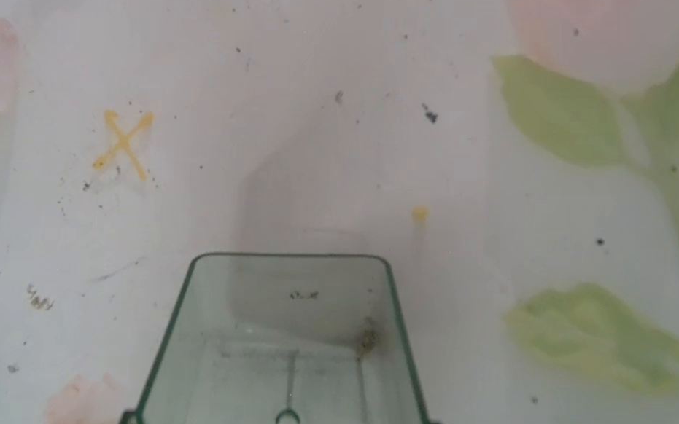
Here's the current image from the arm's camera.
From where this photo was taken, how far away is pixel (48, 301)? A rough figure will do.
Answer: 16 centimeters
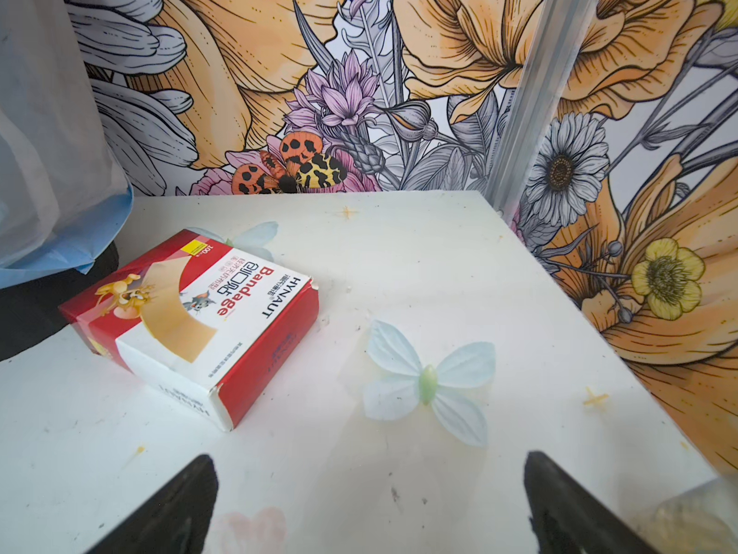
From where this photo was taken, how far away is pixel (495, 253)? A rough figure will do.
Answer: 35 centimeters
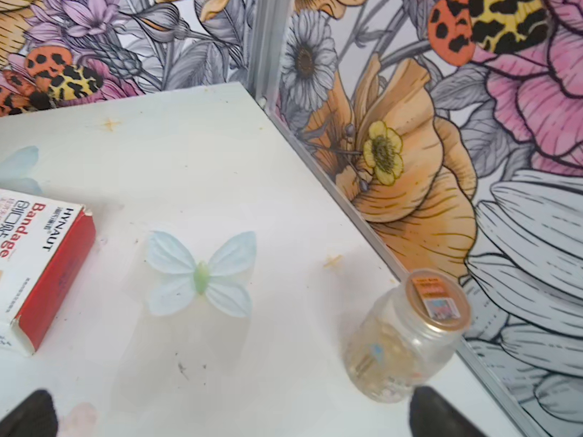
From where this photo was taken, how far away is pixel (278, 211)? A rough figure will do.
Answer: 38 centimeters
